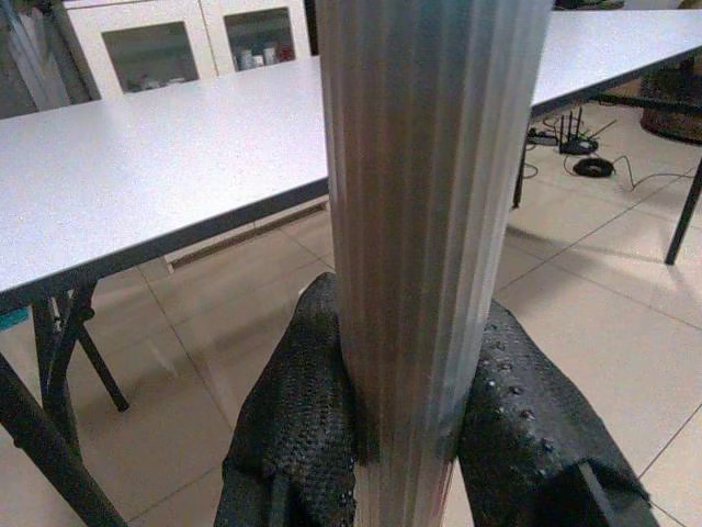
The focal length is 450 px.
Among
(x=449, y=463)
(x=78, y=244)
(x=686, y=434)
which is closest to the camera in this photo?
(x=449, y=463)

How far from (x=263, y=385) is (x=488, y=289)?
36 mm

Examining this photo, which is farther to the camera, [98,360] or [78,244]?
[98,360]

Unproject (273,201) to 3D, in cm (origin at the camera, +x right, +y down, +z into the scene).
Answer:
(-7.5, -5.8, 41.4)

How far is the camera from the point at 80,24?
3.752 feet

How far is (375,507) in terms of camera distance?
0.284 feet

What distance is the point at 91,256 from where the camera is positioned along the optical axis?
1.154 feet

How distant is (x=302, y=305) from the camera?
0.082 metres

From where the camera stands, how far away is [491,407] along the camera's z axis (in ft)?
0.208

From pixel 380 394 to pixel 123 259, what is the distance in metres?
0.356

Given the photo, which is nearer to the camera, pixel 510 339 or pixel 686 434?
pixel 510 339

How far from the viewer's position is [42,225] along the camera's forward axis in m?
0.407

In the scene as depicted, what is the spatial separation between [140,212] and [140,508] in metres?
0.713

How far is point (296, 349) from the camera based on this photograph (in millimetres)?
70

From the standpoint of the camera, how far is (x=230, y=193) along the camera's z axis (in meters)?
0.418

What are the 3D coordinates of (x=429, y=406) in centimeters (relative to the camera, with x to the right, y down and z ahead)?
(1.1, 2.0, 6.4)

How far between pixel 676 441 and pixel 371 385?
42.22 inches

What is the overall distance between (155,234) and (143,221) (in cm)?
3.2

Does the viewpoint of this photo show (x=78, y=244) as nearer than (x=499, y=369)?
No

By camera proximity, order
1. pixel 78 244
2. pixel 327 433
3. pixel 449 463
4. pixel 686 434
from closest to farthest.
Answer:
pixel 327 433
pixel 449 463
pixel 78 244
pixel 686 434

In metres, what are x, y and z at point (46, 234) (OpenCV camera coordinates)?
(-0.271, -0.027, 0.391)

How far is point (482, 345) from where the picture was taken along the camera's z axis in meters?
0.071
